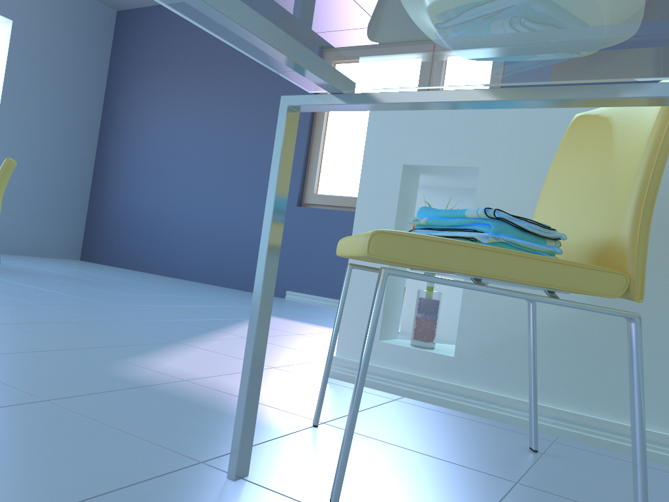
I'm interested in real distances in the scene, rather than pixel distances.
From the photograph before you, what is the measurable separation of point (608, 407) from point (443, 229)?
67cm

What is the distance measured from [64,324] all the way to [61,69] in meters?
4.23

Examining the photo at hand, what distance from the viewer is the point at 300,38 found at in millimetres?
673

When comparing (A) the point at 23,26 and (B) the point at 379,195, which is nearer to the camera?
(B) the point at 379,195

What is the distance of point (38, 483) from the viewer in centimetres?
73

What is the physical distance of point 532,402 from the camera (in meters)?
1.17

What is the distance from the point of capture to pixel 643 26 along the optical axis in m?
0.53

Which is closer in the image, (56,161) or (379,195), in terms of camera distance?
(379,195)

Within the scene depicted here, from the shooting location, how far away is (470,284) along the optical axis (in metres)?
0.80

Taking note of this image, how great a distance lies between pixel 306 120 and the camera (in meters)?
4.48

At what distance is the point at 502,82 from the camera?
727 millimetres

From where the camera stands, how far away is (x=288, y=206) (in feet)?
14.7

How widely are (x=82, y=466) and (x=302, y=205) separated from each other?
12.4 feet

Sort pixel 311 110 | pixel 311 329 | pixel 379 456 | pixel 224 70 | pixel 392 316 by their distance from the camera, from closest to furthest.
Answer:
pixel 311 110 → pixel 379 456 → pixel 392 316 → pixel 311 329 → pixel 224 70

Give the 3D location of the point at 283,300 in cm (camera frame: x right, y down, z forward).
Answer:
(-37, 36, 426)

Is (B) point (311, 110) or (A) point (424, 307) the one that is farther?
(A) point (424, 307)

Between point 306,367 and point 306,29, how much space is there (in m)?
1.27

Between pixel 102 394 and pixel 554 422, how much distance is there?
100 centimetres

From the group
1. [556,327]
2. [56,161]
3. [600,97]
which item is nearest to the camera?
[600,97]

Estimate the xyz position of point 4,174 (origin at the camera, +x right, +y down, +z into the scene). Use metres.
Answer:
(-2.10, -0.48, 3.69)

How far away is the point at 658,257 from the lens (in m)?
1.27

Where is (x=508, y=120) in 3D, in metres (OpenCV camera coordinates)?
(0.44, -0.33, 1.47)

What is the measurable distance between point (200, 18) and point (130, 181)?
5.11m
